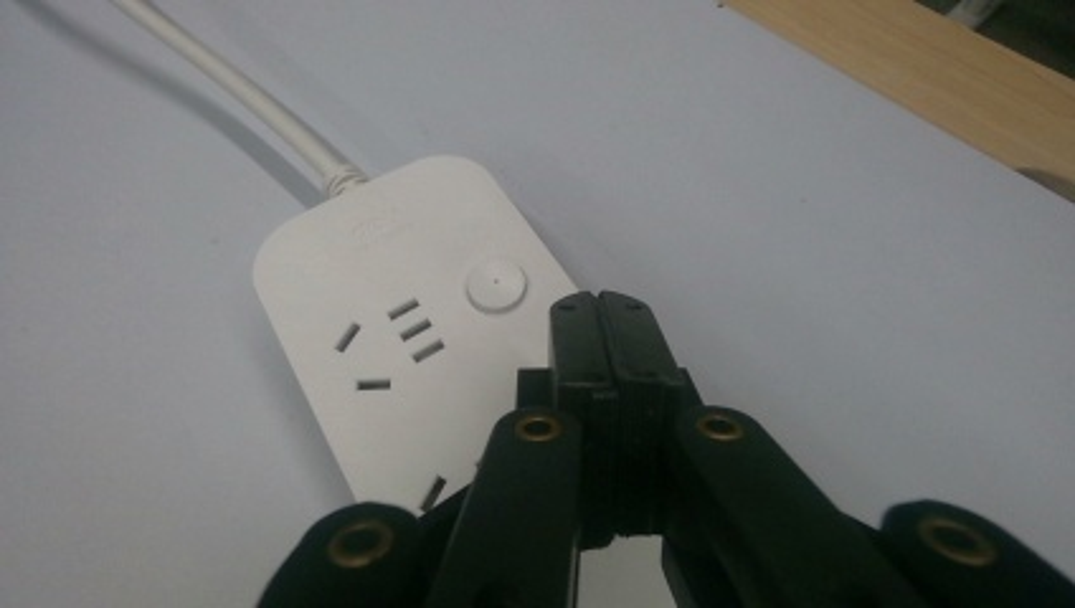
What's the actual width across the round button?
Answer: 0.014 meters
